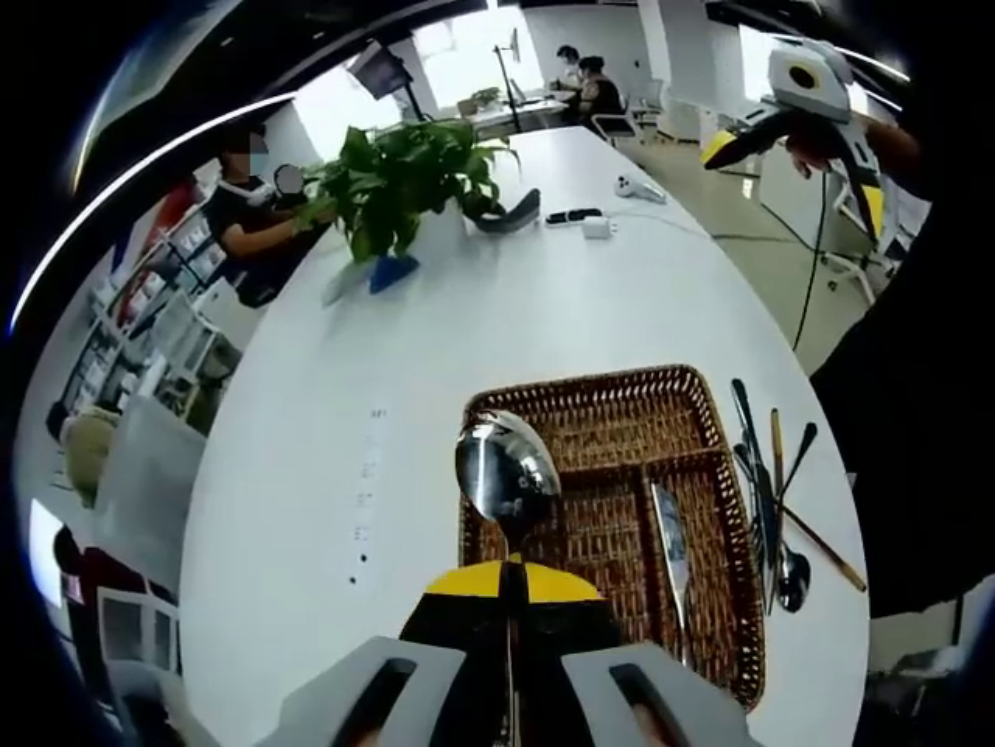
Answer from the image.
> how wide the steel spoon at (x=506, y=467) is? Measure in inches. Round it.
Best guess: 2 in.
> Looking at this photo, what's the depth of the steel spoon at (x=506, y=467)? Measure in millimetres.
Roughly 136 mm.
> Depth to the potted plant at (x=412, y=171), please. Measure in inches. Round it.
16 in from the camera.
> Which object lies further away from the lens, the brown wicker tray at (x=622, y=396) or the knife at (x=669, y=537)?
The brown wicker tray is the farther one.
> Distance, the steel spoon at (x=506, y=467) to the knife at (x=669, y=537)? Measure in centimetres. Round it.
About 22 cm.
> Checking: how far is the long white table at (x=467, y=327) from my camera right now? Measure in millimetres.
The camera is 489 mm from the long white table at (x=467, y=327).
